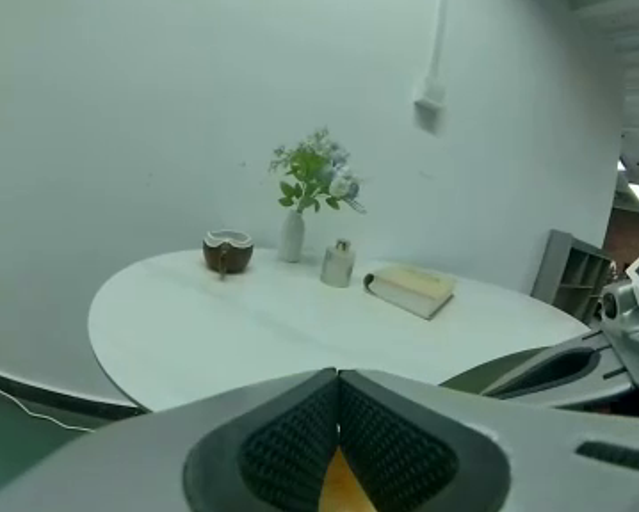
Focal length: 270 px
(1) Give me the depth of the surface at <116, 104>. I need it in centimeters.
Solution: 54.6 cm.
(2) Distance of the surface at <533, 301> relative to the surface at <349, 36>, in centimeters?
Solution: 104.3 cm.
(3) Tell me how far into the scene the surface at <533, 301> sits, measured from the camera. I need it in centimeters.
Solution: 75.8 cm.
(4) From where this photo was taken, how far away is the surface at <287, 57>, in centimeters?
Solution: 63.3 cm.
